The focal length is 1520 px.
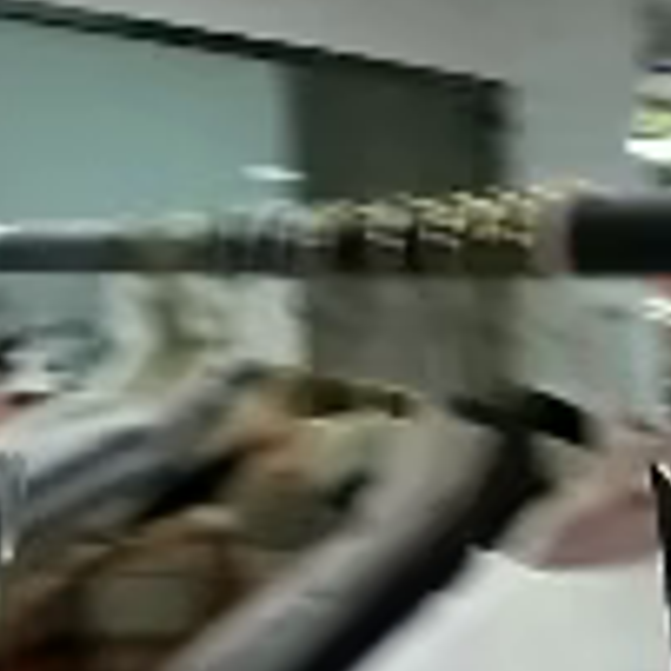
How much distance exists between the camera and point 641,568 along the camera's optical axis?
506 millimetres

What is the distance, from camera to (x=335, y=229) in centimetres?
65.0

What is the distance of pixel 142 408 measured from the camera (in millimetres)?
627

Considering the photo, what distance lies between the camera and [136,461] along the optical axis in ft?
1.962

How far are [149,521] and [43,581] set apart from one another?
0.062m

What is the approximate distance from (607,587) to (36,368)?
400 mm

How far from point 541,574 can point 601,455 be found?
0.065 m

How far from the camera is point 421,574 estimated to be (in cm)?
50.0

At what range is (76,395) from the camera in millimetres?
702

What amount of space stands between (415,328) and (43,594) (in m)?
0.199

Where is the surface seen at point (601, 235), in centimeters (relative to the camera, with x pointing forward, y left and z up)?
(52.0, -9.1, 3.4)

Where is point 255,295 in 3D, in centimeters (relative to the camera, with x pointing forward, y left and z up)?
(70.1, 3.7, 1.8)

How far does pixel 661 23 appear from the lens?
4.840 m

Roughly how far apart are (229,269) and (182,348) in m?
0.058

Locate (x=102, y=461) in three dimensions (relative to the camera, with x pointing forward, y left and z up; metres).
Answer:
(0.586, 0.090, -0.049)

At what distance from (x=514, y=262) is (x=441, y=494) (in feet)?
0.309

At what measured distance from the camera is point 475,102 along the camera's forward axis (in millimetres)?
4427

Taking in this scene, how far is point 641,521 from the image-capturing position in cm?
52.4
